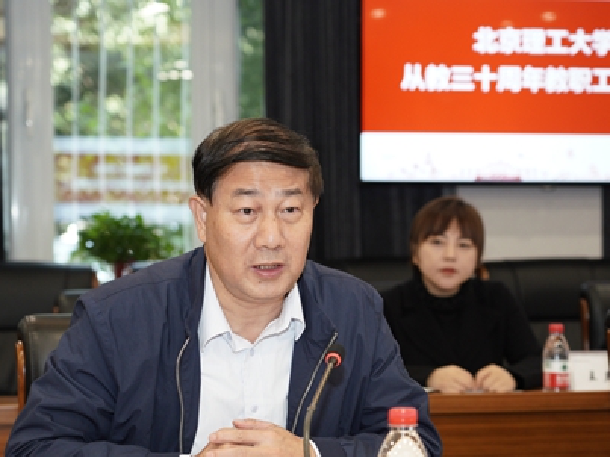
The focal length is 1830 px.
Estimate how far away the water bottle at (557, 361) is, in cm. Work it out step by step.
Edge pixels: (555, 322), (555, 391)
Actual span ≈ 16.2 cm
Span in pixels = 391 - 322 = 69 px
Depth = focal length · actual span / span in pixels = 1830 · 16.2 / 69 = 429.7 cm
